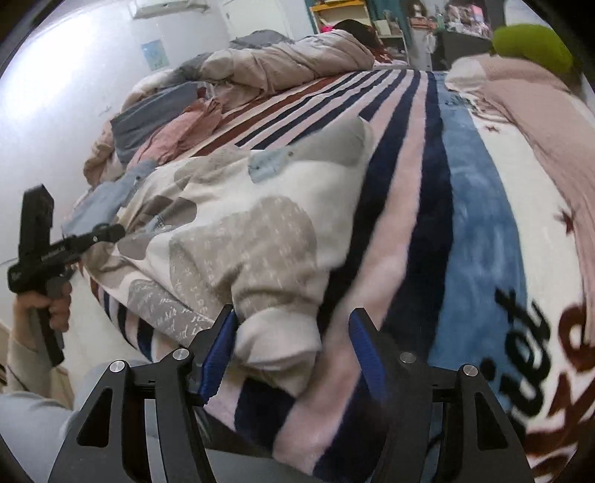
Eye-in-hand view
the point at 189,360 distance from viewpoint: 7 cm.
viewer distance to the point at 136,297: 15 cm.
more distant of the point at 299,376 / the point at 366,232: The point at 366,232.
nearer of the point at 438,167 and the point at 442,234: The point at 442,234.
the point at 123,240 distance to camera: 18 cm.
